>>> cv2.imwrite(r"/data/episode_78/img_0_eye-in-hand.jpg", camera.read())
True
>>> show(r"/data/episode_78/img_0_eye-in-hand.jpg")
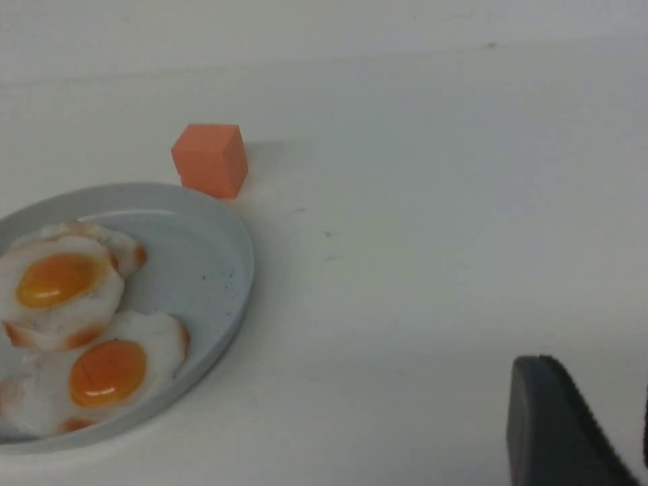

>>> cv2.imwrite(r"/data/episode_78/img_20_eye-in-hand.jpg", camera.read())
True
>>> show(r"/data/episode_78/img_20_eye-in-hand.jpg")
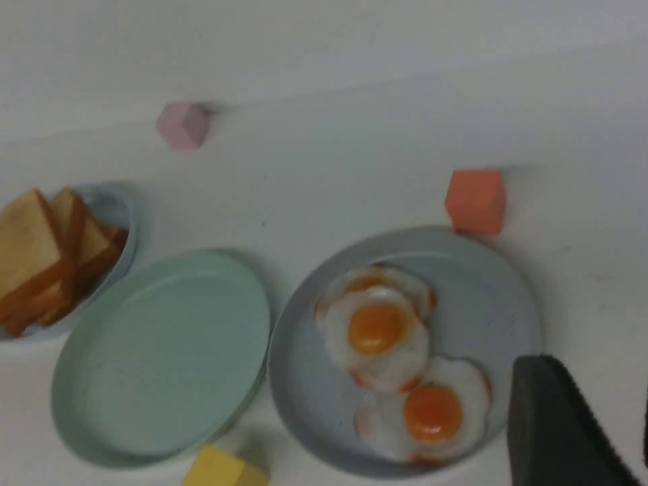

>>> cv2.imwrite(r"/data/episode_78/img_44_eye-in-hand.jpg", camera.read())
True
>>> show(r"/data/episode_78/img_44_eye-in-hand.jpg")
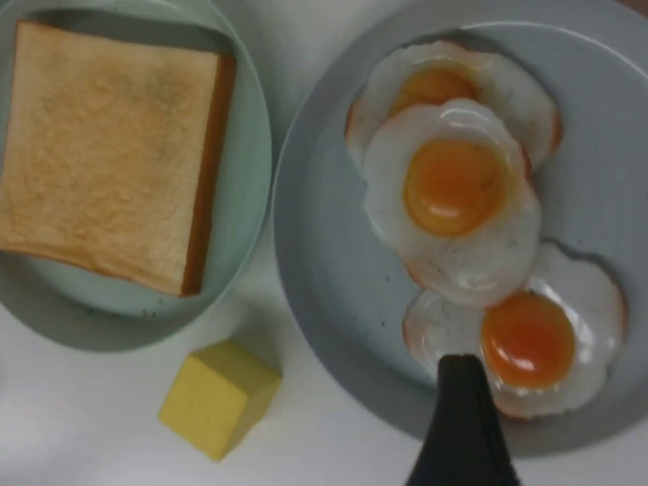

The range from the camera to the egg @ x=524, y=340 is 24.3 centimetres.
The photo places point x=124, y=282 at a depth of 32.1 centimetres.
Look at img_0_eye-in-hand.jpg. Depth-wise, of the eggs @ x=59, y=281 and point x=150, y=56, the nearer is the eggs @ x=59, y=281.
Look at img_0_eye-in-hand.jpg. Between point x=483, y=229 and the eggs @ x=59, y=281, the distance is 23.5 centimetres.
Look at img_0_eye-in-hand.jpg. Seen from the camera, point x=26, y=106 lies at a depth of 53.3 centimetres.
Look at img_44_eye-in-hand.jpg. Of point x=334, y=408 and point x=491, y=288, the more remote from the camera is point x=334, y=408.
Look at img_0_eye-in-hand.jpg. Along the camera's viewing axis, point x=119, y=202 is 39.7 centimetres out.
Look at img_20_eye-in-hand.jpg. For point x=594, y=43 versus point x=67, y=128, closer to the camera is point x=594, y=43.
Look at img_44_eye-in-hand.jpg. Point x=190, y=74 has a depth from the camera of 28.3 centimetres.
